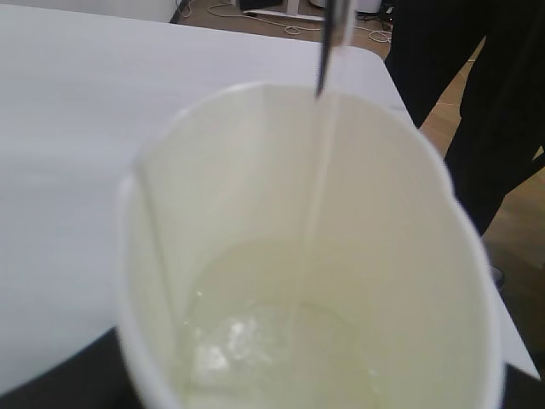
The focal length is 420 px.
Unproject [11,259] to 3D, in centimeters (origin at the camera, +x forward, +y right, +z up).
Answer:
(19.3, -11.9, -3.1)

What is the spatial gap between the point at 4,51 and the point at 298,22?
192.2 centimetres

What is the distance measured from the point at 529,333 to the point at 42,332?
113.0 centimetres

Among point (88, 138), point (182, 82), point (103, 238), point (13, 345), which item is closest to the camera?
point (13, 345)

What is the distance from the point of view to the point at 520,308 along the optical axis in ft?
3.49

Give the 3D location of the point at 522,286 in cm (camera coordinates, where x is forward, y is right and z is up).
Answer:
(111.9, 66.1, -25.4)

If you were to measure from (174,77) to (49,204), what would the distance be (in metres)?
0.17

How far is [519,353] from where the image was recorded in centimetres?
18.7

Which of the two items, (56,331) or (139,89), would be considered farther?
(139,89)

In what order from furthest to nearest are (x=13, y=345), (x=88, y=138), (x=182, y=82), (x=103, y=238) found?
1. (x=182, y=82)
2. (x=88, y=138)
3. (x=103, y=238)
4. (x=13, y=345)

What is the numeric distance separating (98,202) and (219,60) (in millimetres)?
205

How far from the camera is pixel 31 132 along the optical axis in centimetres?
26.7

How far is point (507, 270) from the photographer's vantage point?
115.7cm

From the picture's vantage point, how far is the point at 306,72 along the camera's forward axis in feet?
1.27

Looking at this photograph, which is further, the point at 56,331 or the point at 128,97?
the point at 128,97

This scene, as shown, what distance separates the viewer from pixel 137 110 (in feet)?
0.99

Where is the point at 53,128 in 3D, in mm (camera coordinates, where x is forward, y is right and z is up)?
(274, -142, 40)

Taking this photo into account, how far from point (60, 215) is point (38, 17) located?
0.935 feet

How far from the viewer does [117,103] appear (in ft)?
1.00

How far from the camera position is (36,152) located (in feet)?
0.83

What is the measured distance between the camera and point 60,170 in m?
0.24

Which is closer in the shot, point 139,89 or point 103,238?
point 103,238

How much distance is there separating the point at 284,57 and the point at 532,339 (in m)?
0.97
